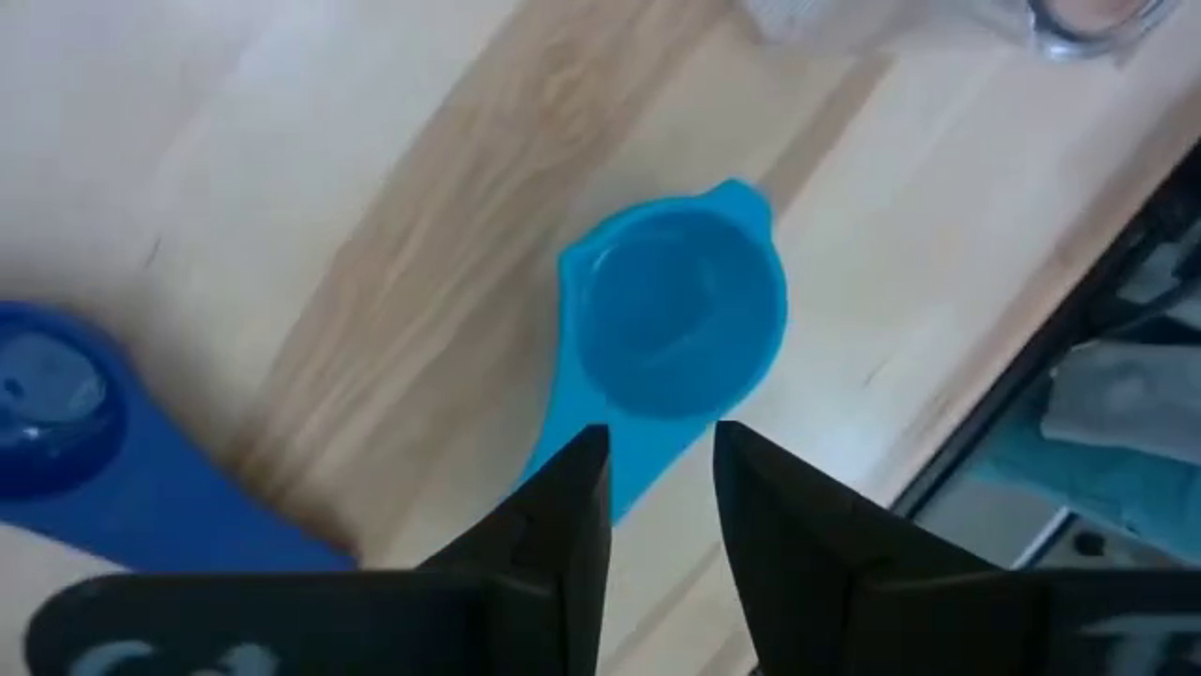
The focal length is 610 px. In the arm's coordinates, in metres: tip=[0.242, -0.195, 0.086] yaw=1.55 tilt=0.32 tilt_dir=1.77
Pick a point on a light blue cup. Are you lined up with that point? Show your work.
Light blue cup: at (672, 290)
Where the gripper would land: (580, 361)
Gap right in the image: about 0.037 m
Gap up in the image: about 0.013 m
Image right, in the arm's axes = (cos(yaw), sin(yaw)) = (cos(1.55), sin(1.55)) = (0.021, 1.000)
Image up, in the arm's axes = (-sin(yaw), cos(yaw)) = (-1.000, 0.021)
Move = gap right * image right + gap up * image up = 0.037 * (0.021, 1.000) + 0.013 * (-1.000, 0.021) = (-0.012, 0.037) m
New position = tip + move = (0.242, -0.195) + (-0.012, 0.037) = (0.230, -0.158) m
Length of the move = sqrt((-0.012)^2 + 0.037^2) = 0.039 m
Lined up (within 0.02 m)? 0.039 >= 0.02, so no
